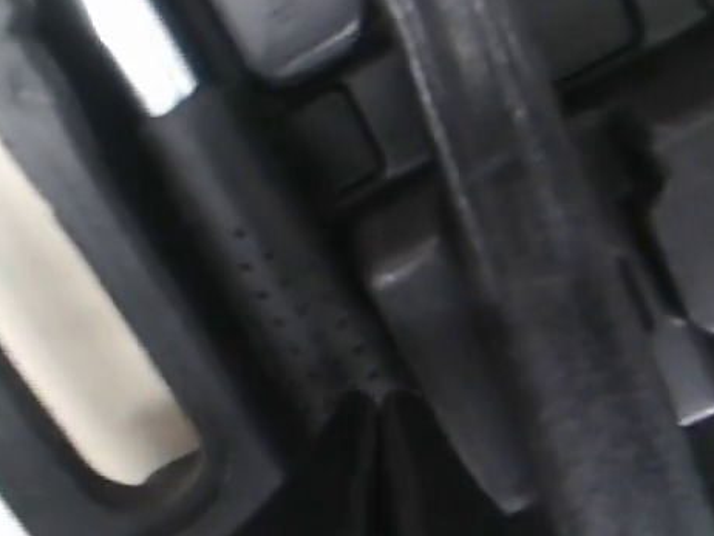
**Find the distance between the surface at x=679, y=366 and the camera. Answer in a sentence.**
From the viewpoint of this photo, the surface at x=679, y=366 is 13.4 centimeters away.

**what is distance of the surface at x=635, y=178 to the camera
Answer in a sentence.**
In this image, the depth of the surface at x=635, y=178 is roughly 12.1 centimeters.

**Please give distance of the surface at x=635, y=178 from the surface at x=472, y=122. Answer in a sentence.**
The segment joining the surface at x=635, y=178 and the surface at x=472, y=122 has a length of 2.9 centimeters.

